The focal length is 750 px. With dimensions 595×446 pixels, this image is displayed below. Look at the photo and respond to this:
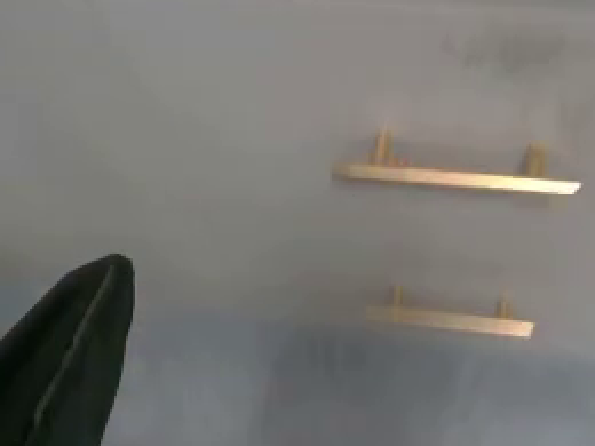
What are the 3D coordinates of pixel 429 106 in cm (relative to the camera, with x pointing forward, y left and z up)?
(41.7, -7.4, 6.4)

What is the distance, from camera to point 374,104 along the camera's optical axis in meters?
0.42

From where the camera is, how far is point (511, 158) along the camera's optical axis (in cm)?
44.4

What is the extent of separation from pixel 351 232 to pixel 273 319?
0.26 meters

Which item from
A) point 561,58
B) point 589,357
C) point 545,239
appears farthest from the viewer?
point 589,357

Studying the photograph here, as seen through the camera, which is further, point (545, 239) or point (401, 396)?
point (401, 396)

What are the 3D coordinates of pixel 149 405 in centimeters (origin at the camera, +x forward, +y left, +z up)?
(82.8, 16.2, -20.4)

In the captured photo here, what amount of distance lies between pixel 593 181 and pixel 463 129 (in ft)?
0.31

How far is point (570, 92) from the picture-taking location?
1.256 ft

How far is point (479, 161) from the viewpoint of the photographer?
1.490ft

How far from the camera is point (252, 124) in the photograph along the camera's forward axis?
0.47m

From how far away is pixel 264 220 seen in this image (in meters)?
0.59

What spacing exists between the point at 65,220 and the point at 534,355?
0.47 meters

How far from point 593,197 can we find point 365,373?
1.252 ft

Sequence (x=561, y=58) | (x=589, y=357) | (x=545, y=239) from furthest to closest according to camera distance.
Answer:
1. (x=589, y=357)
2. (x=545, y=239)
3. (x=561, y=58)

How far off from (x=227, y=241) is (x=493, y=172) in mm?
257

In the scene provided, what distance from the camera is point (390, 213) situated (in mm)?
535

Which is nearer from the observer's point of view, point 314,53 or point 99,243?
point 314,53

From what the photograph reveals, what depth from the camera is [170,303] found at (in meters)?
0.87

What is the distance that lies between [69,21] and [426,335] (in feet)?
1.65

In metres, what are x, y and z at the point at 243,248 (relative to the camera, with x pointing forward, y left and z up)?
(0.643, 0.044, -0.023)

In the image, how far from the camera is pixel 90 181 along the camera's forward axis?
0.58 meters

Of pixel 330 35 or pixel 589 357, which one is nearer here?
pixel 330 35
